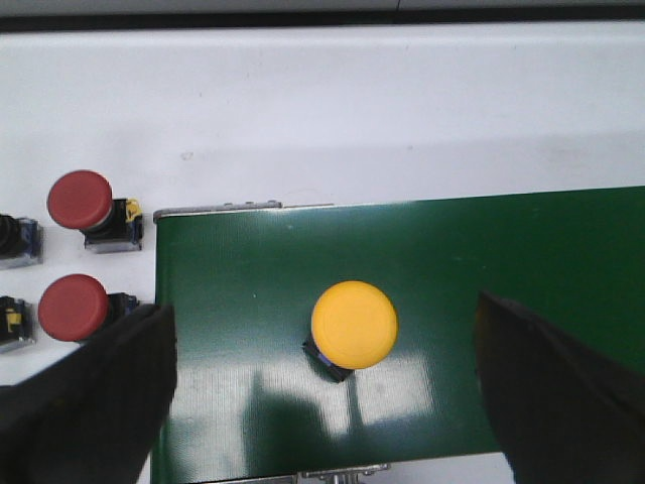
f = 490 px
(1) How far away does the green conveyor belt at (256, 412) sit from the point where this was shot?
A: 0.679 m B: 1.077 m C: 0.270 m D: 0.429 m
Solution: C
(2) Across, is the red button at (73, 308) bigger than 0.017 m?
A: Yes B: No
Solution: A
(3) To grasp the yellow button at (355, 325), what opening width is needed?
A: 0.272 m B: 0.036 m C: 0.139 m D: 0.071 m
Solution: B
